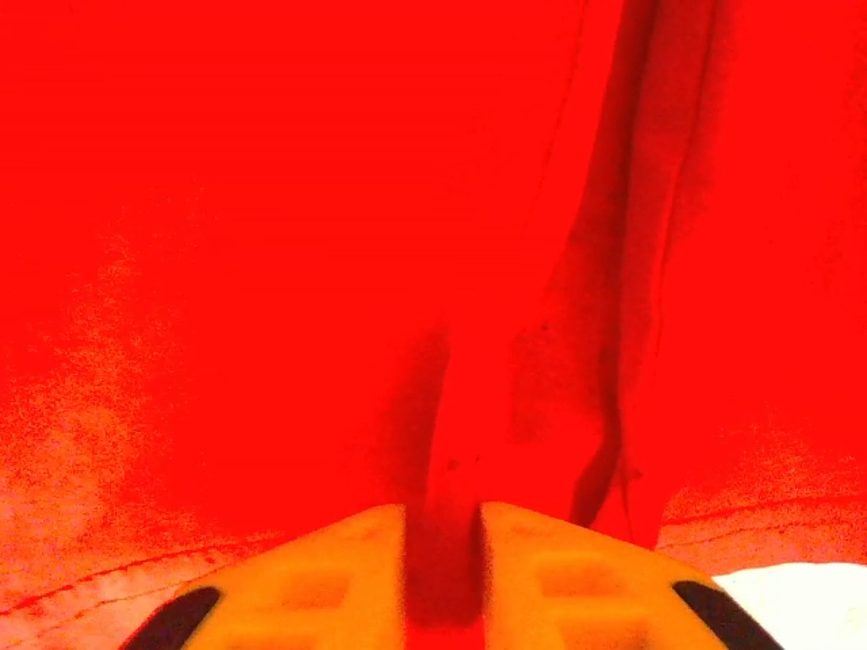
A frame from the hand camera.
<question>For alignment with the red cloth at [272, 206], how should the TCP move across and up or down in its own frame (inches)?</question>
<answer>Shift 1.2 inches to the left and 2.0 inches up.</answer>
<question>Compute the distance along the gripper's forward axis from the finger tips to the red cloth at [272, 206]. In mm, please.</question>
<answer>23 millimeters from the fingertips.</answer>
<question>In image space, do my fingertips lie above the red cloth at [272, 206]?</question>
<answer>No.</answer>
